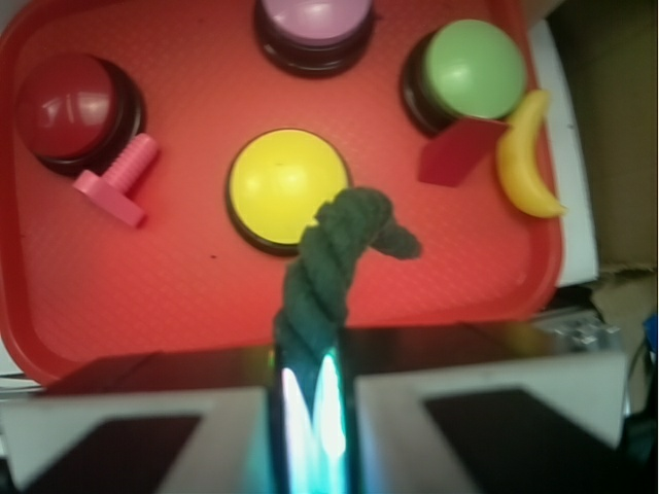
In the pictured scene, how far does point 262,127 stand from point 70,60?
133 mm

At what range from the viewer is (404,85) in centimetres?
24.4

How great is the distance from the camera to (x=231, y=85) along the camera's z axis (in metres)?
0.24

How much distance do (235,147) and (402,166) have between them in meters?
0.12

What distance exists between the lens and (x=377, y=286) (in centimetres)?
24.7

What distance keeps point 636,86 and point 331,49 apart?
22.9 cm

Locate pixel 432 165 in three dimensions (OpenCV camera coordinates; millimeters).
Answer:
(84, -61, 236)

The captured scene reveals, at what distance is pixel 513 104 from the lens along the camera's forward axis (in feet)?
0.74

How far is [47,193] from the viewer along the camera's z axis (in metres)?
0.23

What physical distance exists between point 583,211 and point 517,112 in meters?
0.10

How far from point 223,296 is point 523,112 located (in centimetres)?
24.9

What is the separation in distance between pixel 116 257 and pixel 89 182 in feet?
0.18

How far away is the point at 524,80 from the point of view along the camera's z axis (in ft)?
0.76

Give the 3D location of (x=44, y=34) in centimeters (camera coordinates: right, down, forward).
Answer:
(-21.0, -17.0, 23.6)

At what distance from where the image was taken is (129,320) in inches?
9.33

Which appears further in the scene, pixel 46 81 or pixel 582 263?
pixel 582 263

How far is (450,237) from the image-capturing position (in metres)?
0.25

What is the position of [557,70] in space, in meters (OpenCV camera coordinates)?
(0.203, -0.151, 0.261)

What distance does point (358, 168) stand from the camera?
24.8cm
